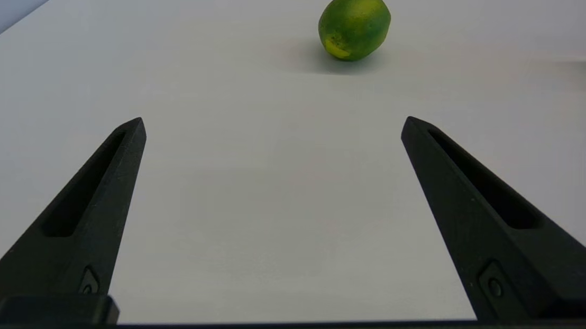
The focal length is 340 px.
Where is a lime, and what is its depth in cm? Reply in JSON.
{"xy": [354, 25], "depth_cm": 31.2}
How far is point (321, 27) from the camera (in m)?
0.33
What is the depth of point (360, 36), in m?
0.32
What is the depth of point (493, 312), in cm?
7.5
